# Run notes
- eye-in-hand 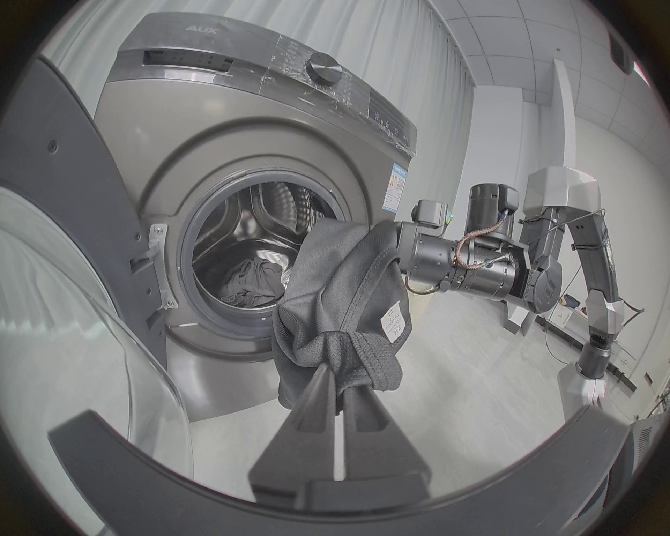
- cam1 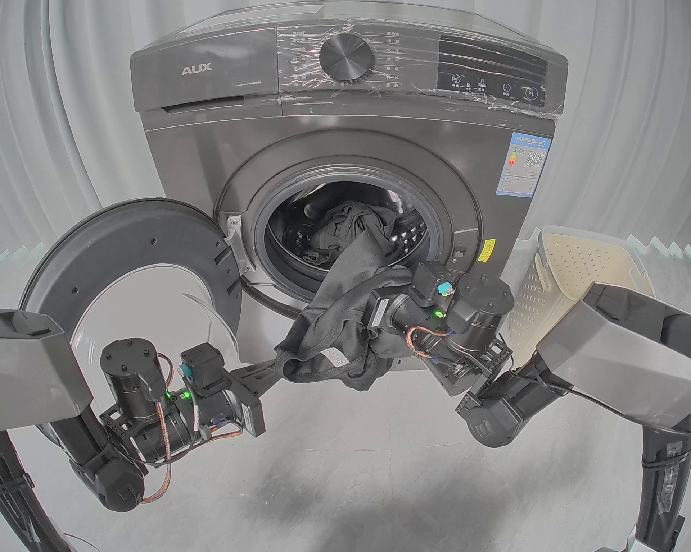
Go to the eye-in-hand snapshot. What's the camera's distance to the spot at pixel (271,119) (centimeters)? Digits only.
20.5
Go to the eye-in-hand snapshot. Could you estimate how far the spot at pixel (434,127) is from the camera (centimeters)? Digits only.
122.9
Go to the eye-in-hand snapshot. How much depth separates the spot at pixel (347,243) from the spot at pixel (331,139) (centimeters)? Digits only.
8.5
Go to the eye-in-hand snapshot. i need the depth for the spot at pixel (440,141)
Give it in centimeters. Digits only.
135.1
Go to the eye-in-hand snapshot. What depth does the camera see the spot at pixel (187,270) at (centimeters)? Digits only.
22.3
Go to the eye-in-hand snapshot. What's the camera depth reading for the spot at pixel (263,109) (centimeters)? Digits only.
18.9
